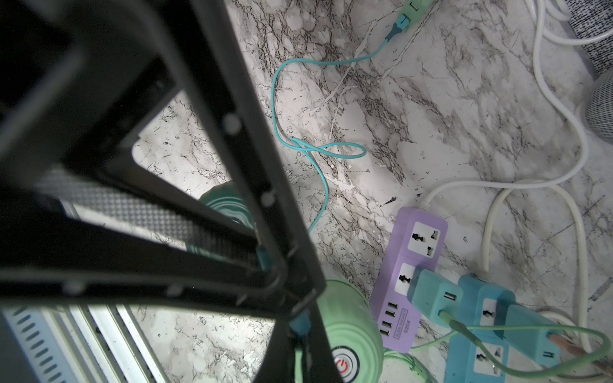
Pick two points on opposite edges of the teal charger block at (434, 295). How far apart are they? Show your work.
Physical size ≈ 4.2 cm
Edges: (423, 315), (444, 278)
Size in pixels = √((444 − 423)² + (315 − 278)²) = 43 px
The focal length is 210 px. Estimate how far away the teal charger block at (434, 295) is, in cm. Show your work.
Distance from the camera = focal length × physical size / size in pixels = 210 × 4.2 / 43 = 20.5 cm
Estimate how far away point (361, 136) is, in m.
0.296
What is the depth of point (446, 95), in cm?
30.4
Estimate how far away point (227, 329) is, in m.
0.278
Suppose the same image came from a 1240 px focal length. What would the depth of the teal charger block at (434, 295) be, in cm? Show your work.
Distance from the camera = focal length × physical size / size in pixels = 1240 × 4.2 / 43 = 121.1 cm
